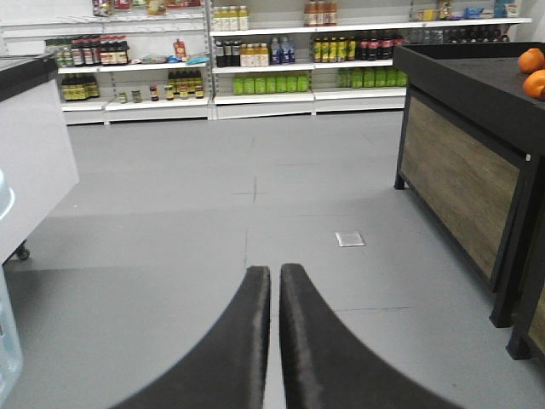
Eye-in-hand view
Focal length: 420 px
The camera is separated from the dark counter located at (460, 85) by 1.401 m.
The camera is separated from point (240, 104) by 3.778 m.
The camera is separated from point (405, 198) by 2.257 m.
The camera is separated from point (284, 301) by 0.111 m.
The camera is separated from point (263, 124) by 3.612 m.
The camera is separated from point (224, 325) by 0.085 m.
